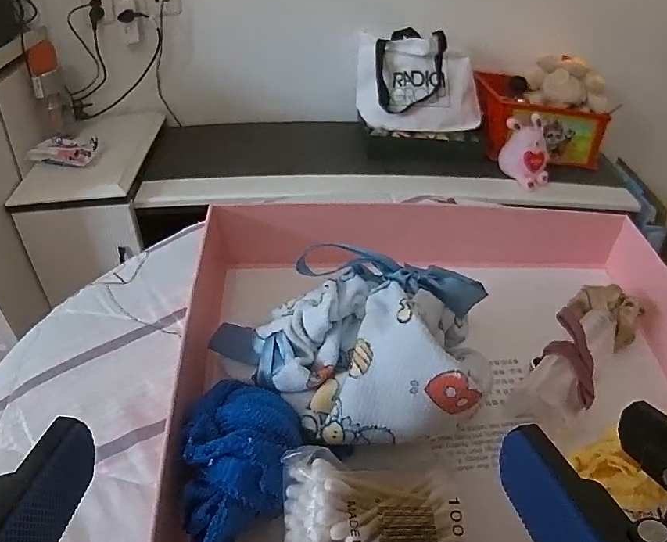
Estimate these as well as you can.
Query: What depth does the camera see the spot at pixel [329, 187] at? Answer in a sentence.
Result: It's roughly 1.070 metres from the lens.
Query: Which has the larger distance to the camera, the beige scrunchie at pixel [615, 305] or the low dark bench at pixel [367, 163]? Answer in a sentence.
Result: The low dark bench is deeper.
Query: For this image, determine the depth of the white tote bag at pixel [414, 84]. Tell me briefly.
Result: 1.098 metres from the camera.
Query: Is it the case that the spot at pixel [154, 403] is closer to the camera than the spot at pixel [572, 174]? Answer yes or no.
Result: yes
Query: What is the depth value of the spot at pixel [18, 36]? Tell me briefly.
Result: Looks like 0.960 metres.
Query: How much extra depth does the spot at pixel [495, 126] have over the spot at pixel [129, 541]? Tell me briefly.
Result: About 0.906 metres further away.
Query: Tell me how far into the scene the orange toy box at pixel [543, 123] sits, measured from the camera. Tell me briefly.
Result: Estimated at 1.091 metres.
